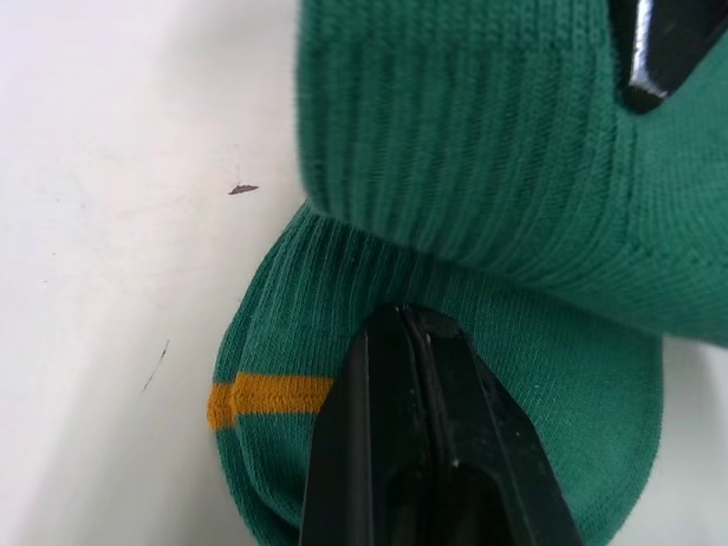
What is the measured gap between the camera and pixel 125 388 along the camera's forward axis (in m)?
0.103

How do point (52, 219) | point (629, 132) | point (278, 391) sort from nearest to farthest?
point (629, 132) < point (278, 391) < point (52, 219)

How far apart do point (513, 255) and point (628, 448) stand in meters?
0.057

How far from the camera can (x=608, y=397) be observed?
0.317ft

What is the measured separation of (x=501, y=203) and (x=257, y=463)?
0.061m

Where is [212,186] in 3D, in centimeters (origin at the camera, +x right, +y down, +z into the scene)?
(-4.3, -2.4, 13.0)

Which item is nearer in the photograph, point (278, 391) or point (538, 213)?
point (538, 213)

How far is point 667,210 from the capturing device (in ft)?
0.203

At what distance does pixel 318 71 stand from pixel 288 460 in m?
0.064

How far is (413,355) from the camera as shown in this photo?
0.237ft

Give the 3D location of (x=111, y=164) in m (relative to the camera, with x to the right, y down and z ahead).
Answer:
(-0.074, -0.032, 0.134)

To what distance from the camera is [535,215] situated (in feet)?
0.201

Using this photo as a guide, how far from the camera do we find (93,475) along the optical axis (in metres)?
0.095

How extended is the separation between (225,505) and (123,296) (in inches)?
2.24

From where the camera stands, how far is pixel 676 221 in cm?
6.2

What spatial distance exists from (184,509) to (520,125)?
0.091 metres

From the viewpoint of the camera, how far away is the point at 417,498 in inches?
2.22

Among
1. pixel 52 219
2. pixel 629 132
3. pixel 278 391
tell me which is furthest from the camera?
pixel 52 219

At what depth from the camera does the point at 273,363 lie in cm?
8.6

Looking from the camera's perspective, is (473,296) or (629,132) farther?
(473,296)

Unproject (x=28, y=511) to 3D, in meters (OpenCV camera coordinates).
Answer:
(-0.068, 0.049, 0.093)

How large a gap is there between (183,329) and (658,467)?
110mm

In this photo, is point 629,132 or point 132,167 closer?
point 629,132
